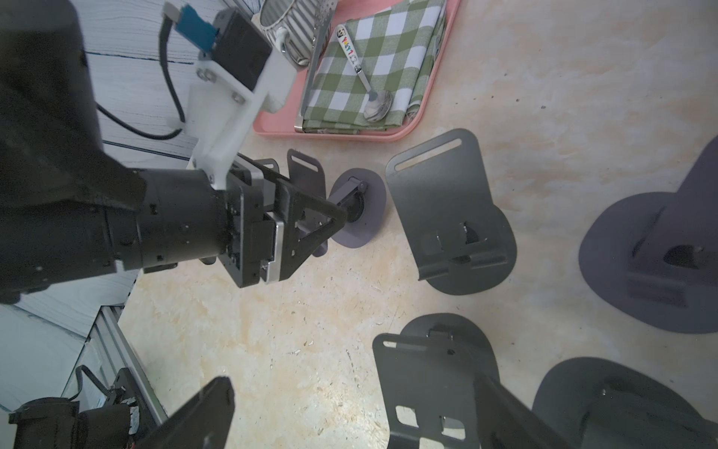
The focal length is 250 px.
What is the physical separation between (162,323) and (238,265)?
1.348 ft

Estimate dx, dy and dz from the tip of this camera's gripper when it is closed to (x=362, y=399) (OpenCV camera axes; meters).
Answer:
(0.007, 0.092, 0.145)

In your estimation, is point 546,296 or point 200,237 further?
point 546,296

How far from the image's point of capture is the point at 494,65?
0.257 m

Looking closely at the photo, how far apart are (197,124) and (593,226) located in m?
0.281

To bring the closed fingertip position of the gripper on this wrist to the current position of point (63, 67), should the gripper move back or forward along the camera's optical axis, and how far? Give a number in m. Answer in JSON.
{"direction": "back", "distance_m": 0.021}

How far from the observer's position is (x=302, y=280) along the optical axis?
31.2 centimetres

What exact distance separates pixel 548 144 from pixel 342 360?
26.6 centimetres

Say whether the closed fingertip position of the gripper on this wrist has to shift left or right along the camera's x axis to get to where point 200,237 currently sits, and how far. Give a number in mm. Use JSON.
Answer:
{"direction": "left", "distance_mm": 91}

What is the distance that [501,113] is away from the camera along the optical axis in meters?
0.241

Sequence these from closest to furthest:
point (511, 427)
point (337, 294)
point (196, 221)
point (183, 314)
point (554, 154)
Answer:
point (511, 427) < point (196, 221) < point (554, 154) < point (337, 294) < point (183, 314)

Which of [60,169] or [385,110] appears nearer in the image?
[60,169]

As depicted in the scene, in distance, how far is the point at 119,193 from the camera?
0.112 metres

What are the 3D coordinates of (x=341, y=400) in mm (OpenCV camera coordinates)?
(-12, 149, 249)

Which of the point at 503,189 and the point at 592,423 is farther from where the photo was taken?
the point at 503,189

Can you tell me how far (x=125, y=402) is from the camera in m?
0.399

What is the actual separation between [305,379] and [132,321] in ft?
1.464

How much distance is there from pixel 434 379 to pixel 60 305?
2.524 ft

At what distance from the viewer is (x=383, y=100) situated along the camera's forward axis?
28.9 centimetres

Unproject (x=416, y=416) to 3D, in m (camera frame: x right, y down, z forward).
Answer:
(0.040, 0.106, 0.161)

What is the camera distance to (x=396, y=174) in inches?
6.60

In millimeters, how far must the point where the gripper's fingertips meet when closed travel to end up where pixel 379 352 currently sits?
67

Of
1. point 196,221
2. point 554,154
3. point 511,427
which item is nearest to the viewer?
point 511,427

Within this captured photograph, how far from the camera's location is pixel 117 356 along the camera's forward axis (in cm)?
48.1

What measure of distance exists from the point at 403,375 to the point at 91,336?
0.760 metres

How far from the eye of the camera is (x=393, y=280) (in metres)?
0.254

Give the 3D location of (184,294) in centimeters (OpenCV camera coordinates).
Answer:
(-28.9, 8.9, 43.0)
